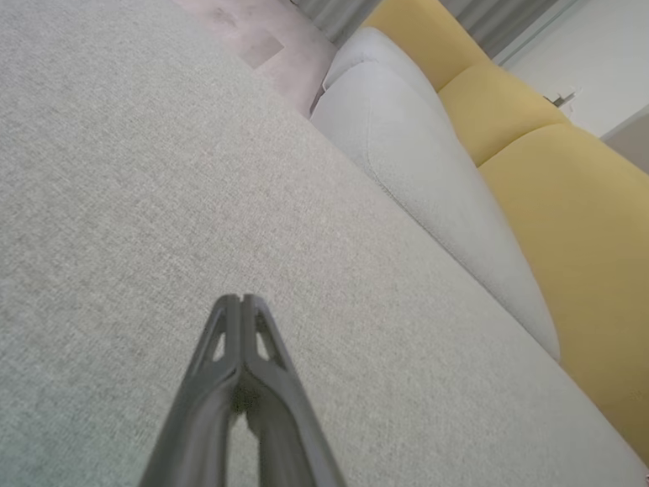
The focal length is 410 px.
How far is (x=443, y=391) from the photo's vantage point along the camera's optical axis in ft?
0.84

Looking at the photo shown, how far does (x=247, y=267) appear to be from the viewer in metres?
0.19

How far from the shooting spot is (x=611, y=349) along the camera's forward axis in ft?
2.75

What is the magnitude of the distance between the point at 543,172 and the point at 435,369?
132.8 cm

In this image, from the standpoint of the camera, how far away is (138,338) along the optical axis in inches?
5.14

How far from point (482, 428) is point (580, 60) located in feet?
8.82

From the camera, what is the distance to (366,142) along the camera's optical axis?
0.76 meters

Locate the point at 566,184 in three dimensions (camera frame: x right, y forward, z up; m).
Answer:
(0.663, 1.296, 0.160)

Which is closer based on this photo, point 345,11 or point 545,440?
point 545,440

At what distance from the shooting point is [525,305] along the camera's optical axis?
771mm

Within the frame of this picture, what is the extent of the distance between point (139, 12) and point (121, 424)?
1.006 feet

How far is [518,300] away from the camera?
0.75 m

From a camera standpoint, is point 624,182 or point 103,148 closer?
point 103,148

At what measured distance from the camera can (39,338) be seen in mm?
107

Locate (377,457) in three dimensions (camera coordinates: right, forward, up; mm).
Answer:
(24, 182, -95)

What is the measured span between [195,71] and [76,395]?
0.826ft

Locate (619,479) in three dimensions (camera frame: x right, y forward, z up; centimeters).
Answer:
(27.8, 41.5, -22.2)

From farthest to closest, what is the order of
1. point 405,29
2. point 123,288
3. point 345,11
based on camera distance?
point 345,11 > point 405,29 > point 123,288

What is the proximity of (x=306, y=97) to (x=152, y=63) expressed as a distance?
1764 mm

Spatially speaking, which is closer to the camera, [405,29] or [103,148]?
[103,148]

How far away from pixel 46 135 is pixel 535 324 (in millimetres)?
805

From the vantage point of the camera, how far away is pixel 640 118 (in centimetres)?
178.9

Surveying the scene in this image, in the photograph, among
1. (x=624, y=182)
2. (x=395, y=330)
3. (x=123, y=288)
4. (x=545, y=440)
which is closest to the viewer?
(x=123, y=288)
